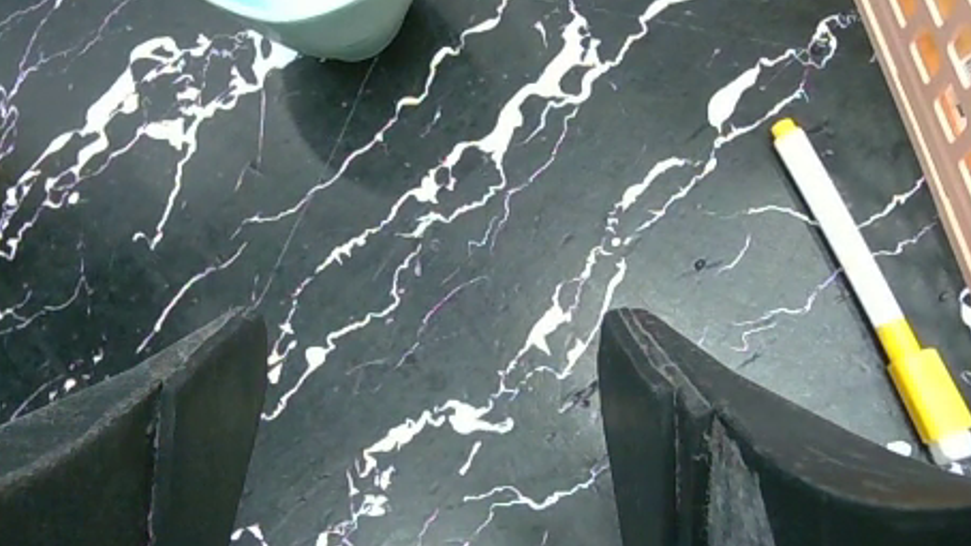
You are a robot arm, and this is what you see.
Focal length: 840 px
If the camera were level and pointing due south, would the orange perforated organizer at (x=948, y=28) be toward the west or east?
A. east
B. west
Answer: B. west
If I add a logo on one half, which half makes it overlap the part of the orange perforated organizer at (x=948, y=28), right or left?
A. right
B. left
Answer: A. right
